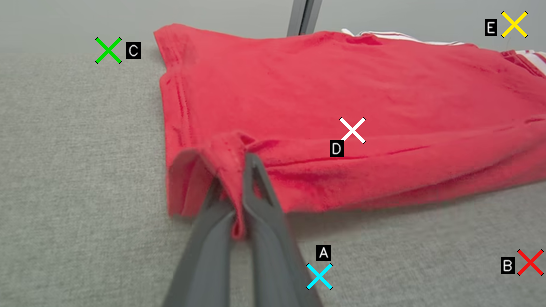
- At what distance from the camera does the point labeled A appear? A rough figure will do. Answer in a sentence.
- The picture puts the point labeled A at a depth of 13 centimeters.
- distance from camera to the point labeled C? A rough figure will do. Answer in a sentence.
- The camera sees the point labeled C at a depth of 27 centimeters.
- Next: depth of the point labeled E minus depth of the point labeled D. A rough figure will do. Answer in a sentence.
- Taking the point labeled D as the reference, the point labeled E is farther away by 58 centimeters.
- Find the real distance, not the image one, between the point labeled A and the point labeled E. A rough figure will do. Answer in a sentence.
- The direct distance between the point labeled A and the point labeled E works out to 98 centimeters.
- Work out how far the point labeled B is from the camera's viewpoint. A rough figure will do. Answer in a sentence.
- The distance between the lens and the point labeled B is 16 centimeters.
